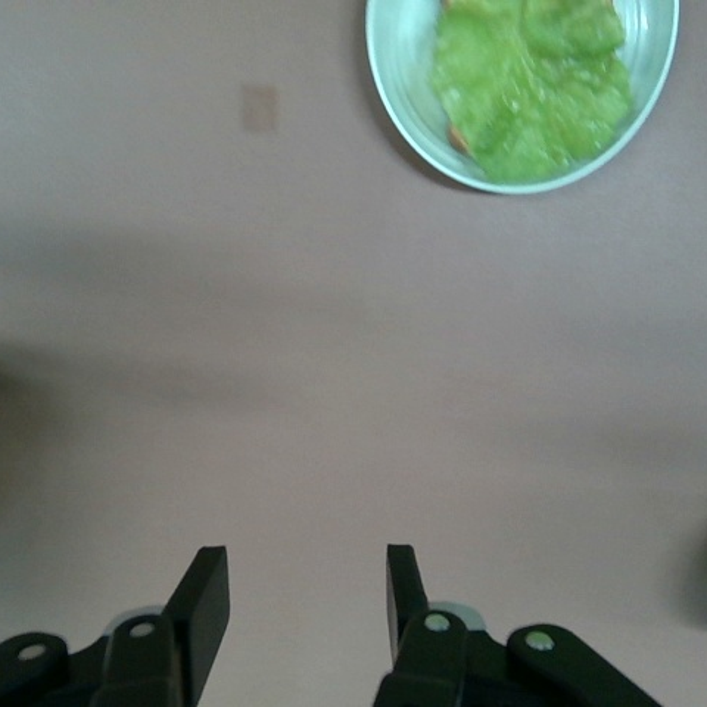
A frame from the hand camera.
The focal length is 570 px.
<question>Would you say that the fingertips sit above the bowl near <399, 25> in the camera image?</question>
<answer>no</answer>
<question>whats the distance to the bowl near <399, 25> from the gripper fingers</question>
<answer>34.3 centimetres</answer>
